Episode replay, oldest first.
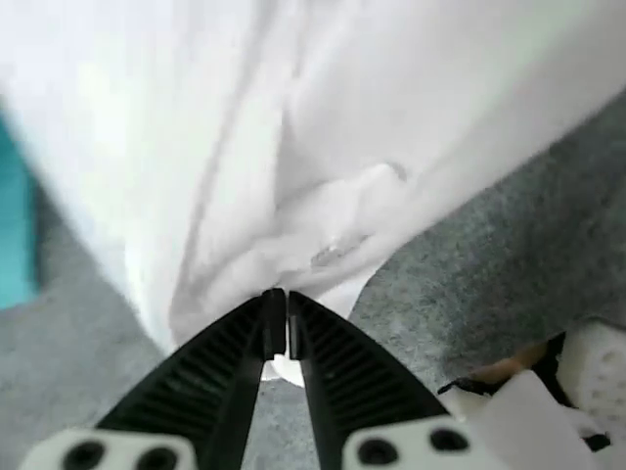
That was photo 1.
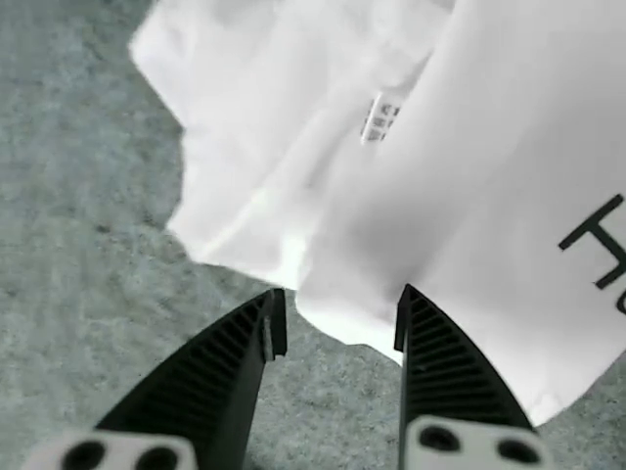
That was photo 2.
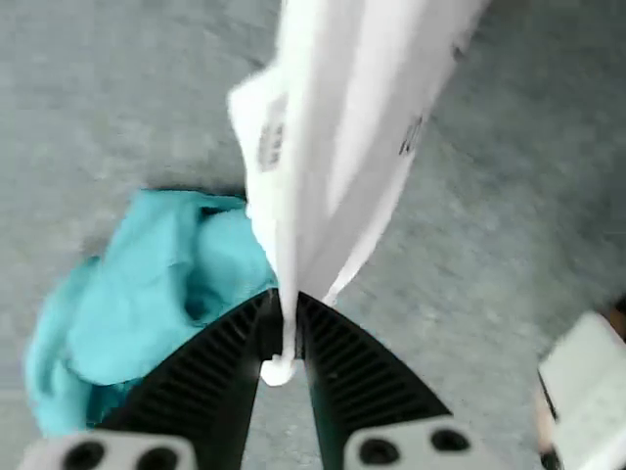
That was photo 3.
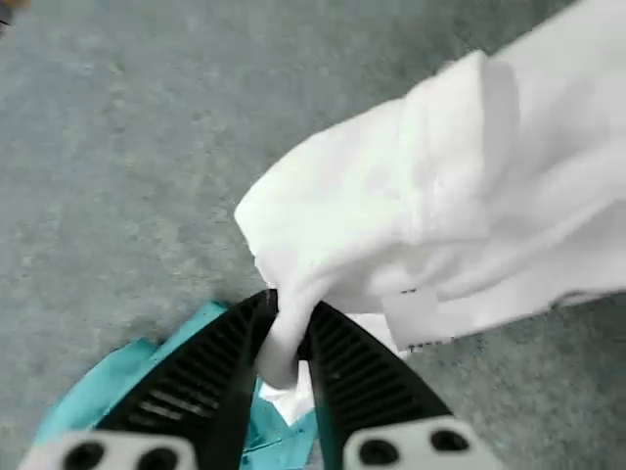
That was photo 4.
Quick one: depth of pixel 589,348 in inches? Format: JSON {"estimate_in": 10.0}
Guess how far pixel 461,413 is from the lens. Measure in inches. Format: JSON {"estimate_in": 11.0}
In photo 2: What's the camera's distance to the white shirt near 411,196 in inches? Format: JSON {"estimate_in": 5.7}
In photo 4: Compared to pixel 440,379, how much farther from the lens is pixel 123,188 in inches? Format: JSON {"estimate_in": 2.9}
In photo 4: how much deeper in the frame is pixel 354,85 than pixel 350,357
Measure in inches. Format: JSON {"estimate_in": 7.4}
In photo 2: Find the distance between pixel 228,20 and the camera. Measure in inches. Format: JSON {"estimate_in": 5.5}
